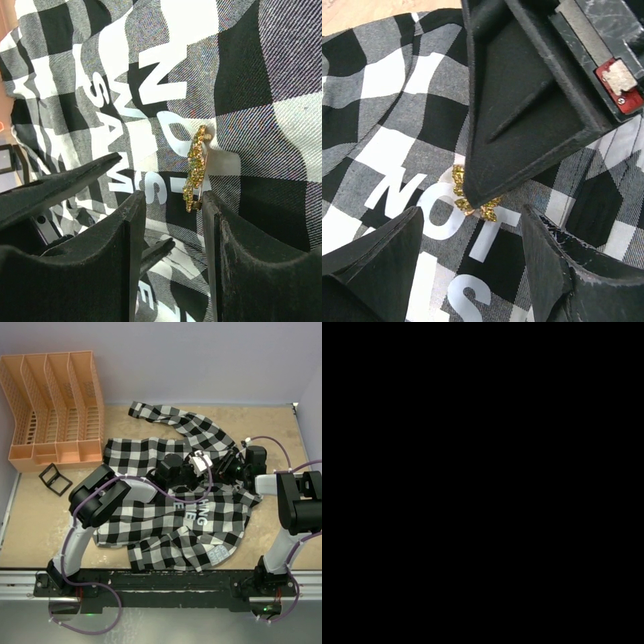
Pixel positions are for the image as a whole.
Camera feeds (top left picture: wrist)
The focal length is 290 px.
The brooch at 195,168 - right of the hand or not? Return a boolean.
True
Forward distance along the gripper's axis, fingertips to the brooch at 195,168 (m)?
0.016 m.
